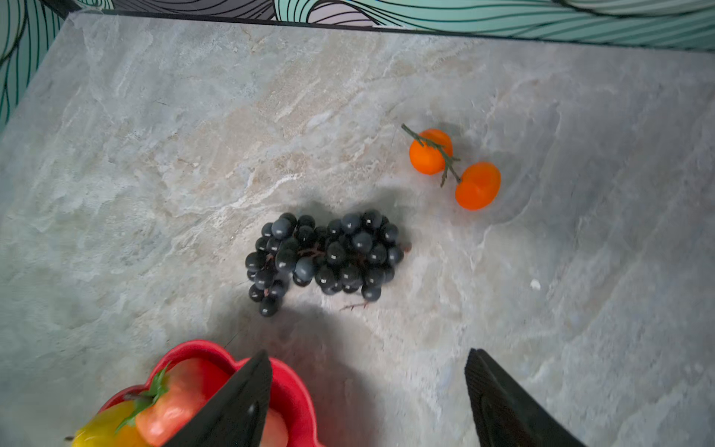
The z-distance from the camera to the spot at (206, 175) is 12.6 in.
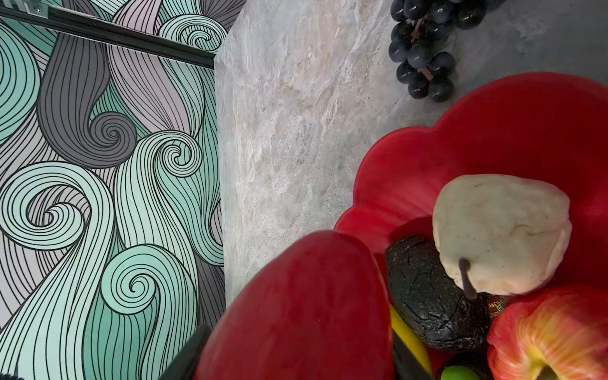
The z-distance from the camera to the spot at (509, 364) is 5.4 in.
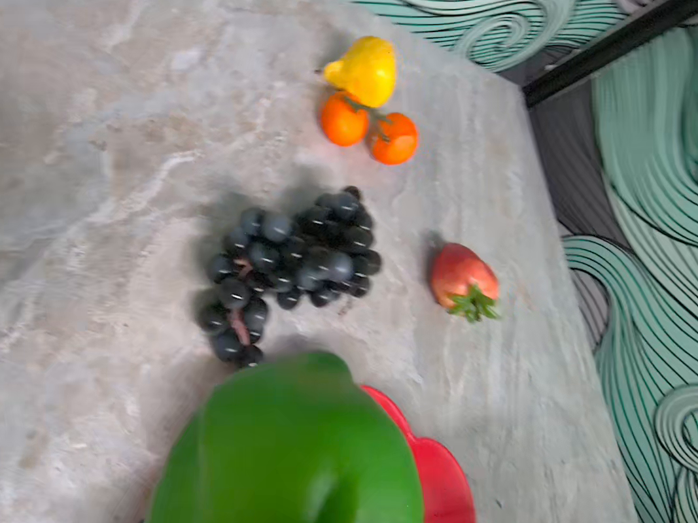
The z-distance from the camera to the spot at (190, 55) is 12.6 in.
